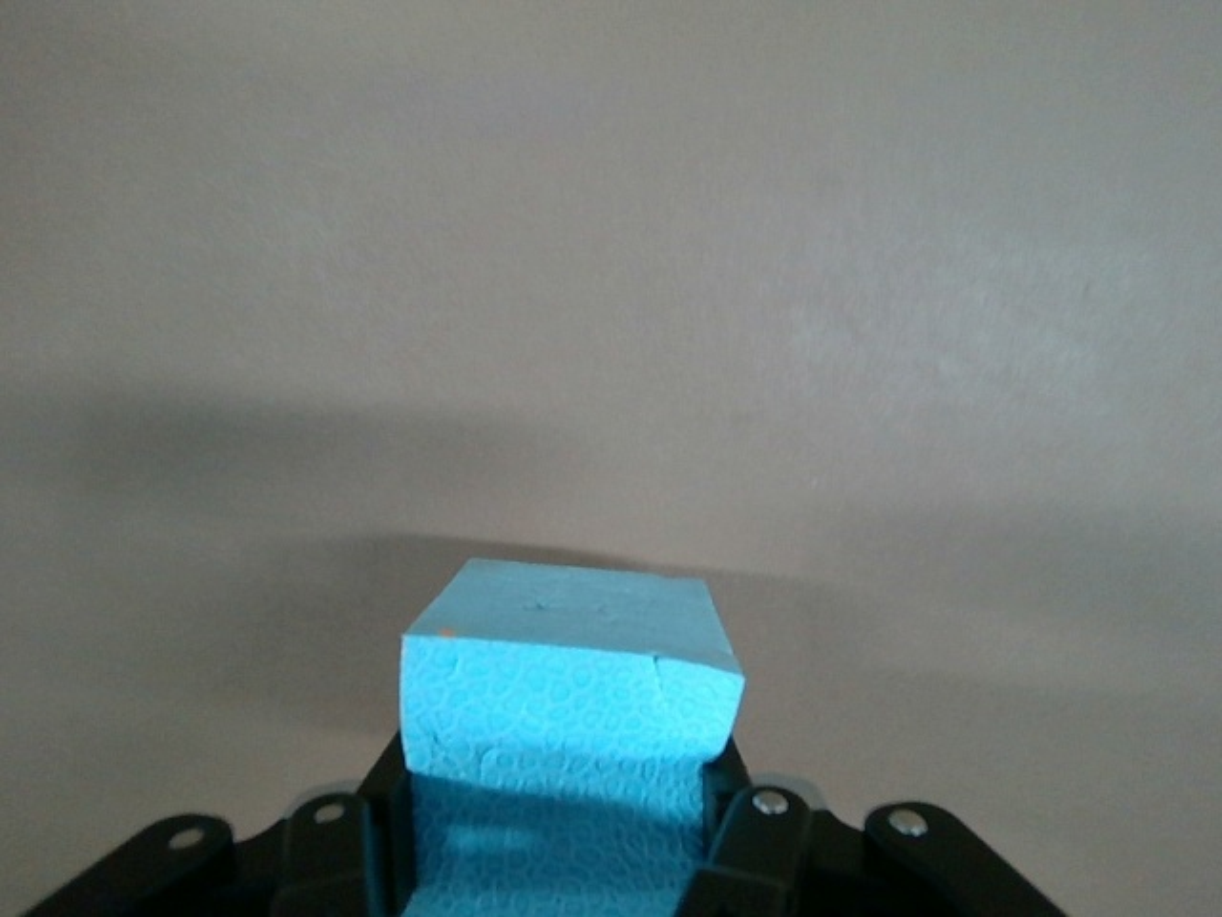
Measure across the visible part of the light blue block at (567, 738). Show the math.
Real span ~ 5.3 cm
Opposite edges: (405, 738), (726, 738)
Apparent span = 726 - 405 = 321 px
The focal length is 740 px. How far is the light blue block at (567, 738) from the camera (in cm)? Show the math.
Distance from the camera = focal length * real span / apparent span = 740 * 5.3 / 321 = 12.2 cm
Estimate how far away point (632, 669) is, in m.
0.119
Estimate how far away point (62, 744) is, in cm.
24.4
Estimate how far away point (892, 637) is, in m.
0.239
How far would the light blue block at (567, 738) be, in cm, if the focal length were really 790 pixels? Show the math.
Distance from the camera = focal length * real span / apparent span = 790 * 5.3 / 321 = 13.0 cm
